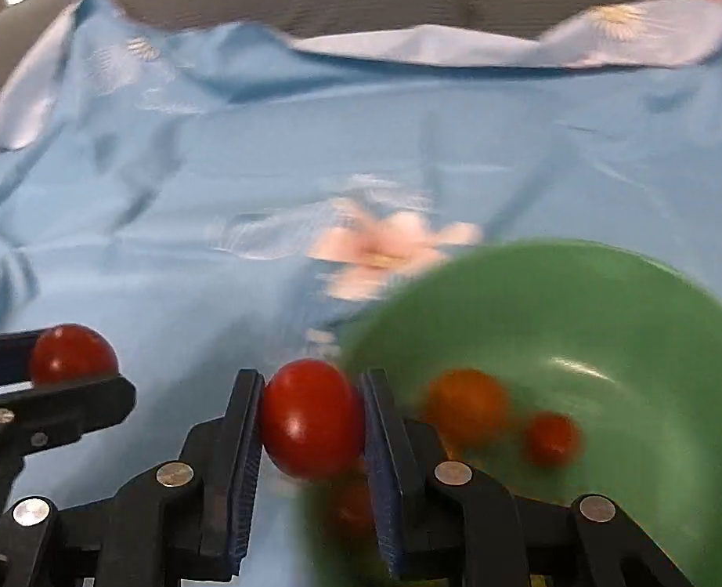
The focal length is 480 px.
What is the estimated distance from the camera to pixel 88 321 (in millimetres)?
316

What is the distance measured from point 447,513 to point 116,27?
634 mm

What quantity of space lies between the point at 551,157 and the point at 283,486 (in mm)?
321

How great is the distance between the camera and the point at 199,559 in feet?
0.22

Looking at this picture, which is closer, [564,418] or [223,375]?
[564,418]

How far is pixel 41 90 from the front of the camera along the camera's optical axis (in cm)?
51.9

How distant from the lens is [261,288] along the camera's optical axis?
1.042 feet

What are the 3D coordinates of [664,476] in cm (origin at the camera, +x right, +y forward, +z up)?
(15.4, 19.5, -9.3)

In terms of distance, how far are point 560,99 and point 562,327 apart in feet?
1.07

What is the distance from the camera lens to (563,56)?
449mm

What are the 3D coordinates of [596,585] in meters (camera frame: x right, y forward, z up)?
(0.035, 0.055, -0.042)

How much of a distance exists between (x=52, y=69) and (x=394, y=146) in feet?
1.58

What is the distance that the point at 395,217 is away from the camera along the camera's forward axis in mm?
340

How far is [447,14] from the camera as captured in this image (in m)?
0.49

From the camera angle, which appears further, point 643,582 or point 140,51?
point 140,51

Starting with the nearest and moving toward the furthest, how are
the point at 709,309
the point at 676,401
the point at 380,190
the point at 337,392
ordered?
1. the point at 337,392
2. the point at 709,309
3. the point at 676,401
4. the point at 380,190

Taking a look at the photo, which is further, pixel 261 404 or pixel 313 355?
pixel 313 355

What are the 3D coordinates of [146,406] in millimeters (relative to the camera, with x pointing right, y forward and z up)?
(-129, 267, -71)

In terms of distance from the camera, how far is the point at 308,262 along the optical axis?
0.30 m

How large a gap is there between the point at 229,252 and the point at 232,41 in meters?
0.29

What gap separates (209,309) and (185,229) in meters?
0.07

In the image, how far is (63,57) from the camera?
1.622 feet

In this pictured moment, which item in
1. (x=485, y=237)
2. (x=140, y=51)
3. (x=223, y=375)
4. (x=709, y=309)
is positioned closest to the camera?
(x=709, y=309)
